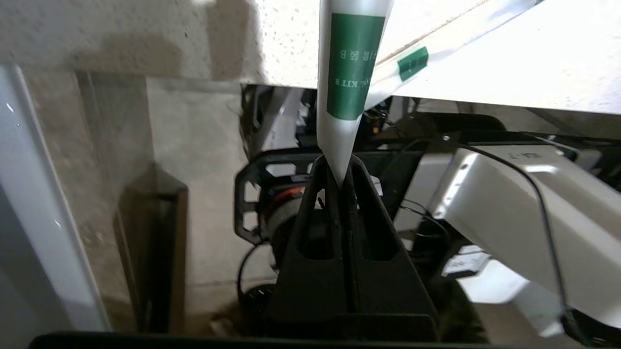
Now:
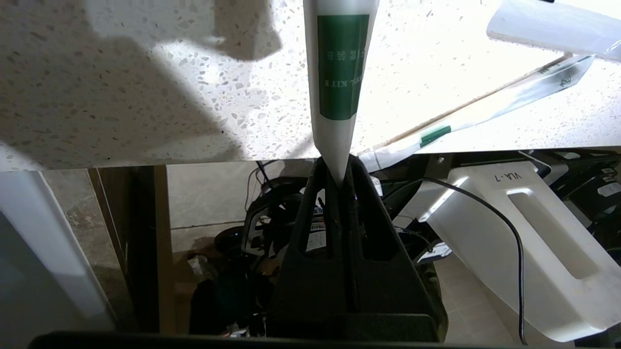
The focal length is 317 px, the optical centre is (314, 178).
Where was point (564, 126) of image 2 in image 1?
[568, 76]
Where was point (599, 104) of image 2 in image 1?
[599, 48]
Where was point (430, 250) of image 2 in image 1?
[453, 257]
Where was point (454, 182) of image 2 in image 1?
[464, 160]
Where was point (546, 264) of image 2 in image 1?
[589, 231]
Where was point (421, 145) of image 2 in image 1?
[401, 78]
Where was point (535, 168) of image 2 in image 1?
[560, 152]
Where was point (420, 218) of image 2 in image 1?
[434, 212]
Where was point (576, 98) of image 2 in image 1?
[566, 36]
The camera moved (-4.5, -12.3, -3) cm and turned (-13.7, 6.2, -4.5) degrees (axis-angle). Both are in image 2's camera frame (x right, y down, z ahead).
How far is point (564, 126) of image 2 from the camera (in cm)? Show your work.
Match in image 1: (568, 76)
Lens distortion: small
With the camera's turn undone = (568, 76) rotated by (13.7, -6.2, 4.5) degrees = (548, 17)
Shift in y = 17 - 126 = -109 px
Pixels from centre = 17 - 178 = -161 px
Depth = (focal length * move down - pixels from centre * move ahead) / shift = (317 * (-12.3) - (-161) * (-3)) / (-109) = (-3899.1 - 483) / (-109) = -4382.1 / (-109) = 40.2 cm
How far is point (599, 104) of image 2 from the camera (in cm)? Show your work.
Match in image 1: (599, 48)
Lens distortion: small
With the camera's turn undone = (599, 48) rotated by (13.7, -6.2, 4.5) degrees = (584, -10)
Shift in y = -10 - 104 = -114 px
Pixels from centre = -10 - 178 = -188 px
Depth = (focal length * move down - pixels from centre * move ahead) / shift = (317 * (-12.3) - (-188) * (-3)) / (-114) = (-3899.1 - 564) / (-114) = -4463.1 / (-114) = 39.2 cm
